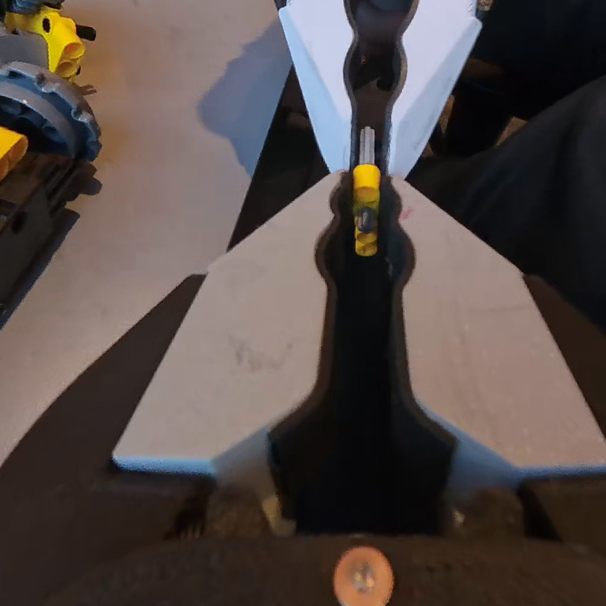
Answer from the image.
the axle located at (366, 145) depth estimate (millimetres): 144
farther target (the small yellow connector located at (366, 205), the spot at (109, 188)): spot at (109, 188)
farther from camera (the spot at (124, 330) vs the spot at (158, 108)): spot at (158, 108)
the spot at (206, 534) camera range (millimetres): 65
depth order the spot at (283, 359) vs the spot at (494, 123) - farther: spot at (494, 123)
the spot at (158, 108) distance from the axle located at (366, 145) (millimetres): 105
the spot at (282, 79) z distance from camera (millimetres): 234
range the spot at (124, 330) to the small yellow connector located at (366, 205) (millimetres): 84
